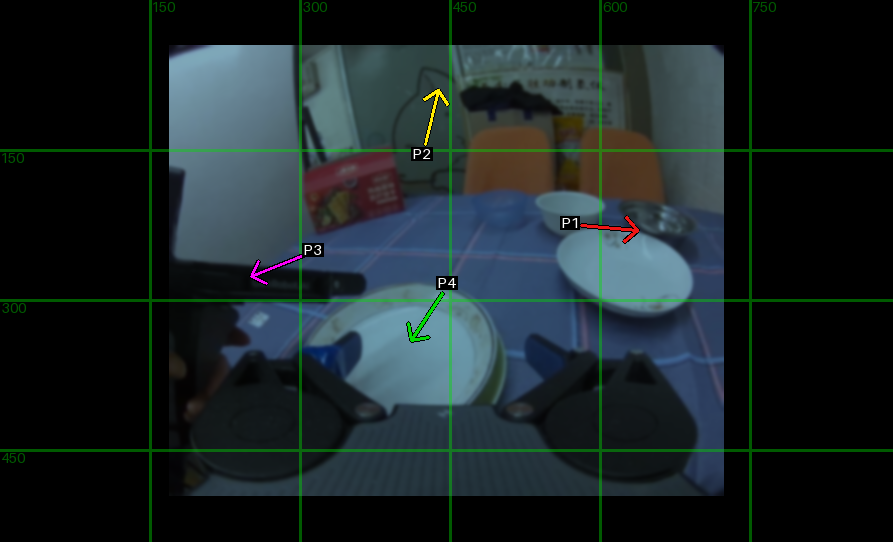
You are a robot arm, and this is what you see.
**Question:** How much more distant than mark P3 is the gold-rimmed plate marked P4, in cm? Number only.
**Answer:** 10.0

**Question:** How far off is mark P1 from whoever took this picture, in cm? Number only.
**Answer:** 30.5

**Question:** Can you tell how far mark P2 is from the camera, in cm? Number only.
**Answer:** 128.6

